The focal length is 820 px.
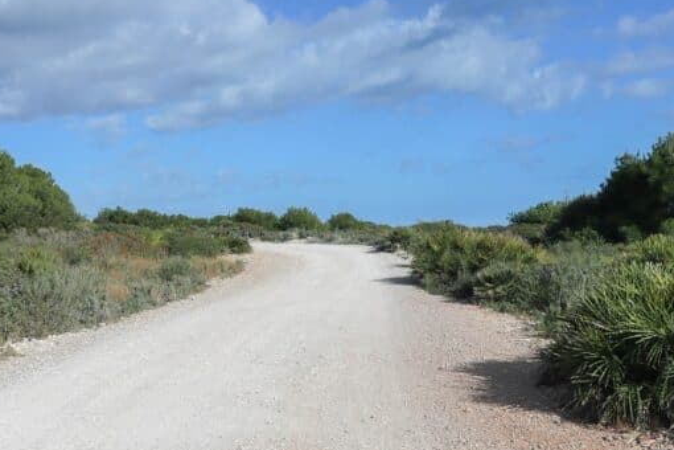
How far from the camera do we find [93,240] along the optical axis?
92.2 ft

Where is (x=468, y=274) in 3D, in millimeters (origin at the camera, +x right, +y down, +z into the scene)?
(2888, 1118, 18368)

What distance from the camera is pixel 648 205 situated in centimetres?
2357

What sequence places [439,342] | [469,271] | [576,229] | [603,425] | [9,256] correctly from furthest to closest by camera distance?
[576,229]
[469,271]
[9,256]
[439,342]
[603,425]

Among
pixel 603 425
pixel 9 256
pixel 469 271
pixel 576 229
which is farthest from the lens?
pixel 576 229

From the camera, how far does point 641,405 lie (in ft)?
23.0

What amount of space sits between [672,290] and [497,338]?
15.0ft

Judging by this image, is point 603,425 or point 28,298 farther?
point 28,298

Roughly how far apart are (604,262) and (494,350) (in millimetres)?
5453

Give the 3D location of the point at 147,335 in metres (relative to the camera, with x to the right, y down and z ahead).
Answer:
(-2.94, 1.71, 12.43)

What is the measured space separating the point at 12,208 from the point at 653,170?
2296 centimetres

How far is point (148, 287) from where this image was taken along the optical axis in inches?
691

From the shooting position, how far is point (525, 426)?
7212 mm

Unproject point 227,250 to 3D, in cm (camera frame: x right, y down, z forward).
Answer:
(-436, 104, 3231)

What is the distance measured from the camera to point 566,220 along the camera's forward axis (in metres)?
27.3

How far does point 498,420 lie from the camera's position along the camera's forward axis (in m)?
7.46

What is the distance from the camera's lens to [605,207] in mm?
25454

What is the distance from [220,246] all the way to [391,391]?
23.0 meters

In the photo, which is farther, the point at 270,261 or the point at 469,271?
the point at 270,261

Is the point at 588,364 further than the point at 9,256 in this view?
No

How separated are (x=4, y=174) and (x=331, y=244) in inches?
718

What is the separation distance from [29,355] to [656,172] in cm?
1799

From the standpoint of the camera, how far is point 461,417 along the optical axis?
7.58 m
